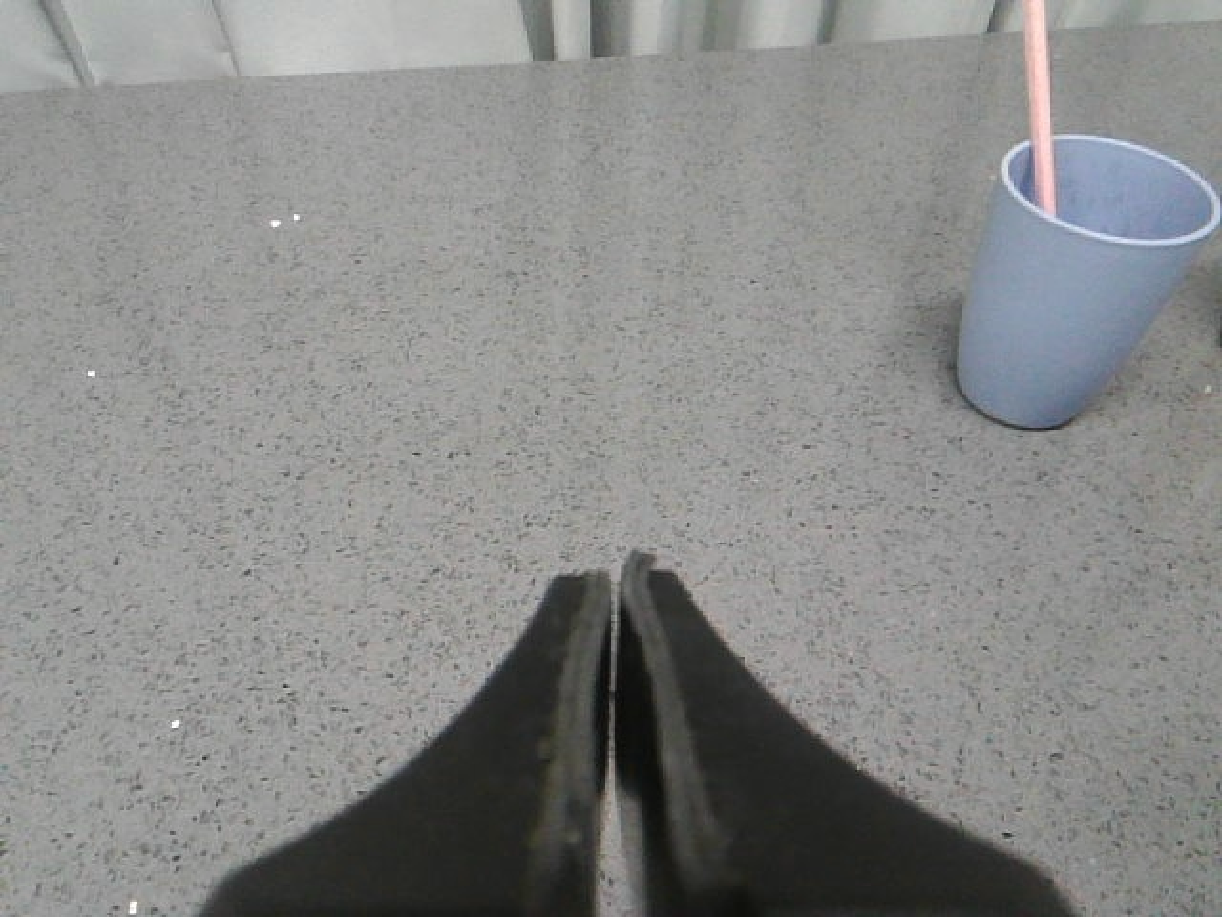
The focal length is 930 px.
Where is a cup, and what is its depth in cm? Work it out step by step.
Pixel: (1066, 291)
Opposite edges: (985, 222), (1144, 329)
Span in the image = sqrt((1144 - 985)^2 + (329 - 222)^2) = 192 px
Actual span: about 7.1 cm
Depth = focal length * actual span / span in the image = 930 * 7.1 / 192 = 34.4 cm
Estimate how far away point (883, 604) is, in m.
0.343
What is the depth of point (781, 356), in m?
0.442
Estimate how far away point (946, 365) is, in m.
0.441
